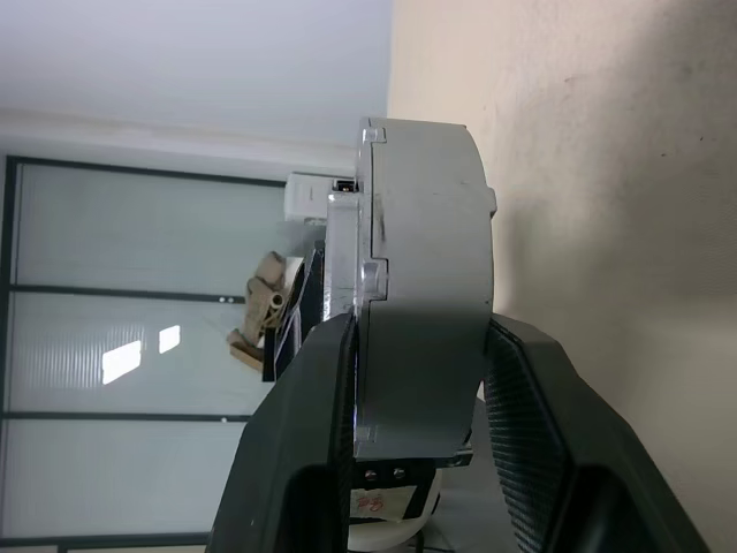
(1) Camera distance of the point at column 537, row 142 (centimetres)? Tell me briefly.
Solution: About 21.8 cm.
(2) The point at column 669, row 75 is how far from the camera (centimetres)? Tell me briefly.
Solution: 14.0 cm, roughly.
(3) Need to know the nearer one: the point at column 662, row 23 or the point at column 386, row 310. Tell me briefly.
Solution: the point at column 386, row 310
(4) More than 9 cm between the camera and the point at column 324, row 393? Yes or no?
Solution: No.
(5) Please tell me the depth of the point at column 425, row 383 as seen from the camera. I need it in centimetres. Tell me briefly.
Solution: Roughly 9.2 cm.
(6) Report the depth value at the point at column 439, row 358. I need it in centimetres. Answer in a sentence.
Solution: The camera is 9.0 cm from the point at column 439, row 358.
(7) Now find how far the point at column 324, row 393 is from the point at column 662, row 23. I need it in centimetres. Tell me briefly.
Solution: approx 16.0 cm
